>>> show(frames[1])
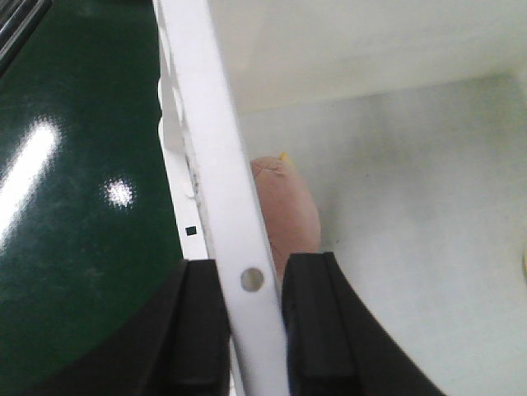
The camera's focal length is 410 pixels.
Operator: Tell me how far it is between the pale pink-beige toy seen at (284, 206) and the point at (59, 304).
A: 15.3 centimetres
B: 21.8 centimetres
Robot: B
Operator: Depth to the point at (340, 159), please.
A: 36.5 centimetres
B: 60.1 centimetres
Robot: A
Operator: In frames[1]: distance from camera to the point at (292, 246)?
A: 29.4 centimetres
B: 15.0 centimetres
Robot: A
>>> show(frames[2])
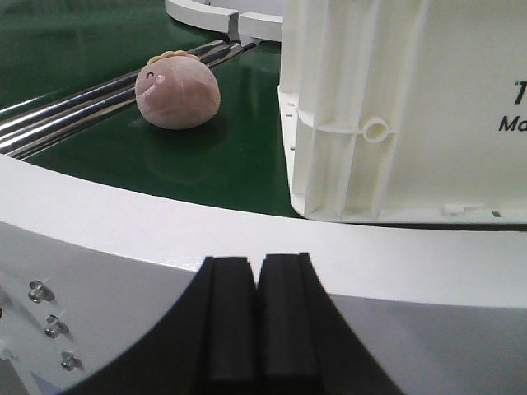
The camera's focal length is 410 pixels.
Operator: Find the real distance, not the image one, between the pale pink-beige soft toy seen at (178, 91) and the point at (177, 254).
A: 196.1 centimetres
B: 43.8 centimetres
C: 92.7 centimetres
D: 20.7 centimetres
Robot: D
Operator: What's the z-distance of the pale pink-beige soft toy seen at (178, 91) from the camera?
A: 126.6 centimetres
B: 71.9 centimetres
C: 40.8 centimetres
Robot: C
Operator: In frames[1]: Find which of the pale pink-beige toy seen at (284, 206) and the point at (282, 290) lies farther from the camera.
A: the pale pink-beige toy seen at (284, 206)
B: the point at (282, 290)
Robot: A
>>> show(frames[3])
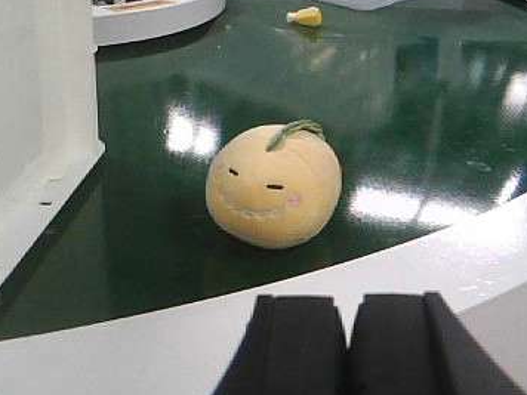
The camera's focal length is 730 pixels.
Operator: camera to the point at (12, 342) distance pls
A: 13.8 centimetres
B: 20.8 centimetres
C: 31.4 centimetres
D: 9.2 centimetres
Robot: C
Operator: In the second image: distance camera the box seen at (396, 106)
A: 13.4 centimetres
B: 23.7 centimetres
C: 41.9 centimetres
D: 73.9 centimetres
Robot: B
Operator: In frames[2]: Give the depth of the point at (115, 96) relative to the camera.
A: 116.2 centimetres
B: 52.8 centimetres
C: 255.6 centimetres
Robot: B
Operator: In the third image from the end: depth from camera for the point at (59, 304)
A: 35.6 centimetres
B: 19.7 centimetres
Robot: A
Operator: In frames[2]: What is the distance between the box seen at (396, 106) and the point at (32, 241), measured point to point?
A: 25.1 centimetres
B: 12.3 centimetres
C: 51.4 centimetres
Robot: A
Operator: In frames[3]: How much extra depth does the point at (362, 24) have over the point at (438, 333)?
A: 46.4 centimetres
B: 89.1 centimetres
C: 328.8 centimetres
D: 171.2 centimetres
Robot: B
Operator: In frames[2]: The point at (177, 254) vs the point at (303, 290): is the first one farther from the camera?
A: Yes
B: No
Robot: A
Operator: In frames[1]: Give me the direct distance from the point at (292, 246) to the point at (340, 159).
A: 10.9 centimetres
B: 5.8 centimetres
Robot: A
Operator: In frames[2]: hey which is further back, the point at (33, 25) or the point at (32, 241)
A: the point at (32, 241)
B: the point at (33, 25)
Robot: B
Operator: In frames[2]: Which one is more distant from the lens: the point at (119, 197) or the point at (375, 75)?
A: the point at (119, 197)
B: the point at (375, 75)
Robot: A
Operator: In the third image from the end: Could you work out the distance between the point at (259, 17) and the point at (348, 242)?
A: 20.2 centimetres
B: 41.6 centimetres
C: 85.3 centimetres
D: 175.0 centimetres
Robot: A
